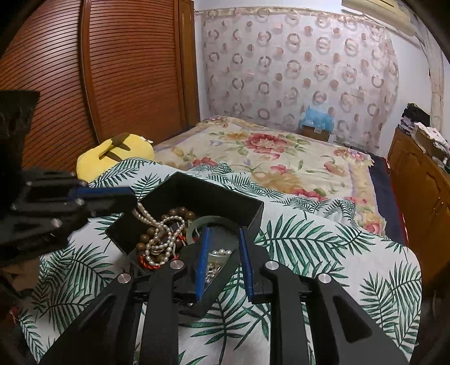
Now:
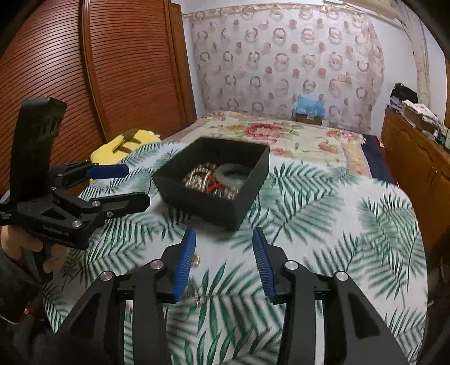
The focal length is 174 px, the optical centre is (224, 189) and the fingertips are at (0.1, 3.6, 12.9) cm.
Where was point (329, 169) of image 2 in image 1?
[338, 229]
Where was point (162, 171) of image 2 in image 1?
[118, 228]
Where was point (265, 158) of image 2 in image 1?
[257, 219]
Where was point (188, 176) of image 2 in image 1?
[150, 232]
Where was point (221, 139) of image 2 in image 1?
[200, 181]
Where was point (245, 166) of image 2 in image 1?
[232, 221]
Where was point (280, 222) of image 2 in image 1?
[259, 312]
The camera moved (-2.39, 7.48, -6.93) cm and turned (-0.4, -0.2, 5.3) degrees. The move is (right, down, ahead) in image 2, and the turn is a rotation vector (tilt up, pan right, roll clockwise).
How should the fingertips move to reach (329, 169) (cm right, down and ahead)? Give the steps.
Same point in image 1: (338, 229)
Lens distortion: too large to triangulate
Depth by eye ≈ 27.1 cm
Right of the camera ≈ 19.1 cm
Down from the camera ≈ -3.6 cm
Offset = (right, down, depth) - fingertips = (19.1, -3.6, 27.1) - (0.1, 3.6, 12.9) = (19.0, -7.2, 14.2) cm
Between the fingers? no
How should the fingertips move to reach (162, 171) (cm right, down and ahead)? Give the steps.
Same point in image 1: (118, 228)
Lens distortion: too large to triangulate
Depth by eye ≈ 24.0 cm
Right of the camera ≈ -8.9 cm
Down from the camera ≈ -2.5 cm
Offset = (right, down, depth) - fingertips = (-8.9, -2.5, 24.0) - (0.1, 3.6, 12.9) = (-9.0, -6.1, 11.1) cm
Between the fingers? no
